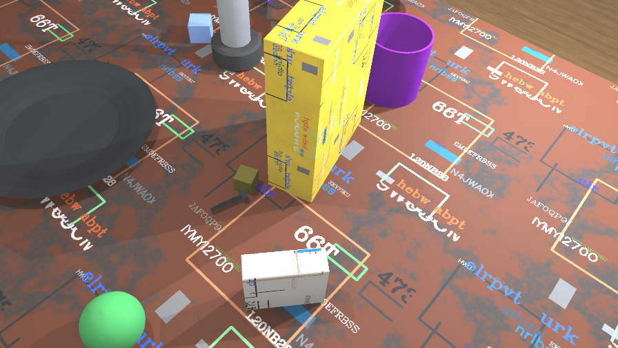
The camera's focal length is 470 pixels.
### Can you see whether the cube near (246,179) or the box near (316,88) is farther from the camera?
cube

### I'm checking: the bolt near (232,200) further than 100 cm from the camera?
No

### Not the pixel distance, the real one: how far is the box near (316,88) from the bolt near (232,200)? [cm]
19.1

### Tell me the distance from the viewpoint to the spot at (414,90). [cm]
65.6

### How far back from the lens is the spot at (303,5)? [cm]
43.9

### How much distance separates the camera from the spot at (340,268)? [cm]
50.7

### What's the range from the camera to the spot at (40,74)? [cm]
65.1

